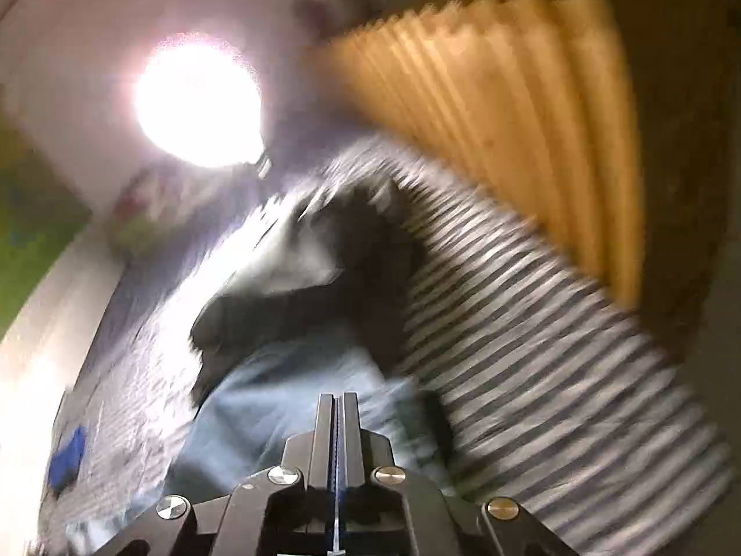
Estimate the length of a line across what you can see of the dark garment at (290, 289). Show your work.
True span ≈ 25.9 cm
Edge pixels: (207, 304), (415, 267)
Span in pixels = √((415 - 207)² + (304 - 267)²) = 211 px
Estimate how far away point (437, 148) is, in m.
0.507
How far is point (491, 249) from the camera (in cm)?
37.3
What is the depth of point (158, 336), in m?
0.697
